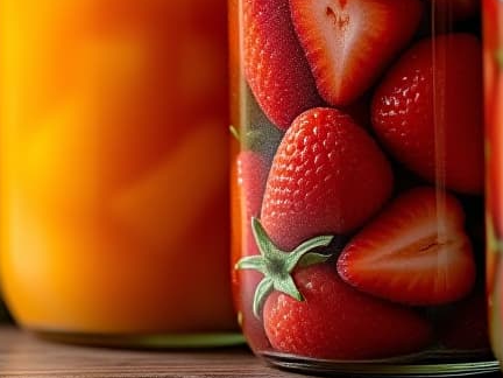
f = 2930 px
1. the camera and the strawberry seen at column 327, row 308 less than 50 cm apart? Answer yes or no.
no
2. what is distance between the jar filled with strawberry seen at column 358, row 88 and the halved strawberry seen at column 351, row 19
1.6 cm
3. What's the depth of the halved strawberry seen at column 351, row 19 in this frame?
68.9 cm
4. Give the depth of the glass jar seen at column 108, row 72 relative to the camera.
76.2 cm
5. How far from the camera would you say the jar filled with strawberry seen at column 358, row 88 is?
69.0 cm
